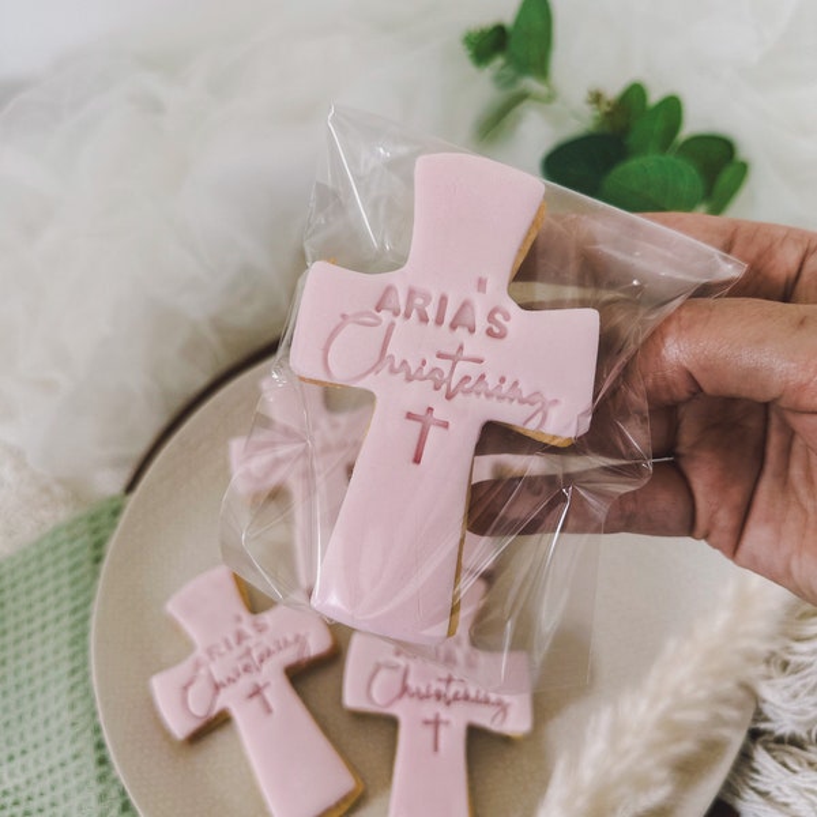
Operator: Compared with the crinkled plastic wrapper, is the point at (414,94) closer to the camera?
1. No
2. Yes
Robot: 1
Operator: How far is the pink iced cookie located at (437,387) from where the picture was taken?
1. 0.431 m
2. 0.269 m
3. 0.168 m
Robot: 2
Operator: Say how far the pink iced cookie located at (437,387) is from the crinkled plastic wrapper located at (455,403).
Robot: 0.005 m
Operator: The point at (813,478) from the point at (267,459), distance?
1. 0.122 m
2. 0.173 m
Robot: 1
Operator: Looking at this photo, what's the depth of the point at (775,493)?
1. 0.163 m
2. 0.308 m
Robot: 2
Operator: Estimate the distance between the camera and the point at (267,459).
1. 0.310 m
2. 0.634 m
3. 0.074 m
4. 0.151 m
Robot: 1
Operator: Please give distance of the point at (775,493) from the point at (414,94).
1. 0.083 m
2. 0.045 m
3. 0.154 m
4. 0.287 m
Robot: 3
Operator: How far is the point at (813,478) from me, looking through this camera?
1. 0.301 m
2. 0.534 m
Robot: 1
